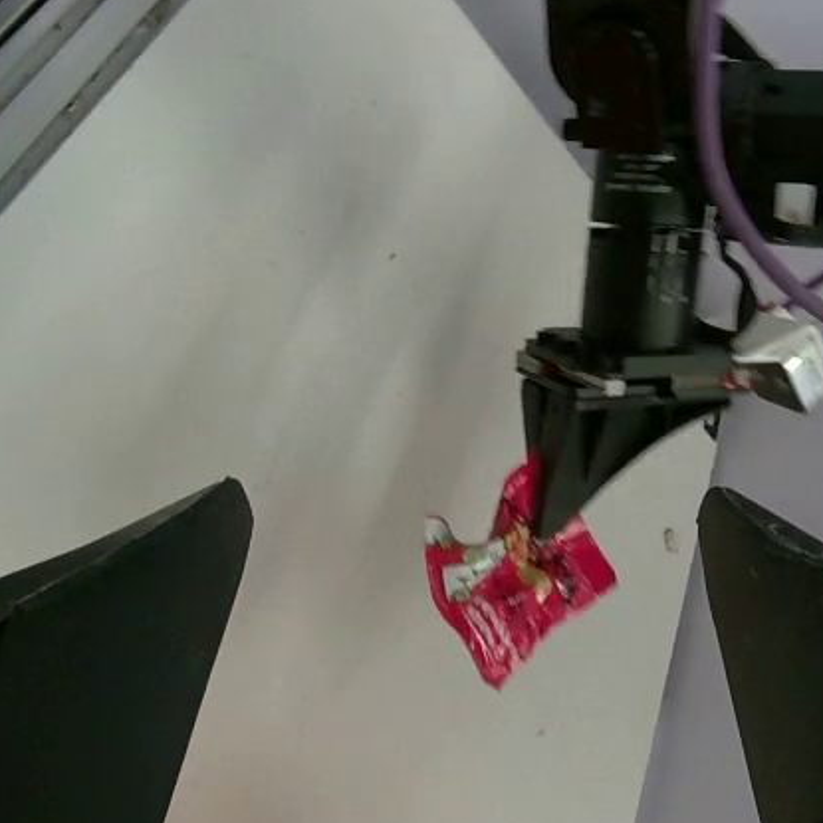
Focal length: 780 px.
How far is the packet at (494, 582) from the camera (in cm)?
41.1
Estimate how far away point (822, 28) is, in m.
0.650
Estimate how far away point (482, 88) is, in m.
0.696
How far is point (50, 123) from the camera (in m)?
0.424
